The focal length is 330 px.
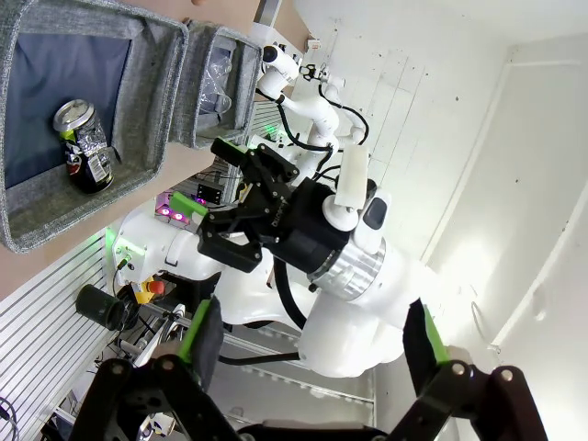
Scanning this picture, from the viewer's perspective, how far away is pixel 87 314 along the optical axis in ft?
2.159

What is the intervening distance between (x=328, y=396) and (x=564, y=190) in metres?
3.020

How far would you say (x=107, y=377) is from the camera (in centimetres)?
8.2

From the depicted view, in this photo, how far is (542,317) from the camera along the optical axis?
1.681m

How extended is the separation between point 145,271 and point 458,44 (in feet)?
11.467

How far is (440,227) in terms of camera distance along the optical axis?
365.9cm

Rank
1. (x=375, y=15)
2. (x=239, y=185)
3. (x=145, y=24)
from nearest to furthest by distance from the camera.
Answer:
1. (x=145, y=24)
2. (x=239, y=185)
3. (x=375, y=15)

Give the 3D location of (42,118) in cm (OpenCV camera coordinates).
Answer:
(-27.2, -11.2, 26.7)

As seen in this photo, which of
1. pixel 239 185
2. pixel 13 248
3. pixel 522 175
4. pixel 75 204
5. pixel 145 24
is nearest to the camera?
pixel 13 248

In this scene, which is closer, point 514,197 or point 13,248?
point 13,248

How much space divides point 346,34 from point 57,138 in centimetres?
339.1

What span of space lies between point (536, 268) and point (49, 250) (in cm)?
245.7

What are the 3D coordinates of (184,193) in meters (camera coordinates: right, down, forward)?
(-0.685, -0.188, 1.917)

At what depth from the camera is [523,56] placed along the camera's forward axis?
2450 millimetres

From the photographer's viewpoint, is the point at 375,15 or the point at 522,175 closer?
the point at 522,175

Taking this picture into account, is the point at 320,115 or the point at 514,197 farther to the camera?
the point at 514,197

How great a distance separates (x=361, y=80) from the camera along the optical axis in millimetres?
3212

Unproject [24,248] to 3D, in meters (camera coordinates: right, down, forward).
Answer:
(-0.239, 0.021, 0.220)

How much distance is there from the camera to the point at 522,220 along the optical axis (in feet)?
7.054

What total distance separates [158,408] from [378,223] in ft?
0.919

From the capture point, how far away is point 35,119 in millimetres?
257

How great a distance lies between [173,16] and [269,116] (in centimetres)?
172.5

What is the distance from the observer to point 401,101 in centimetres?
321.9
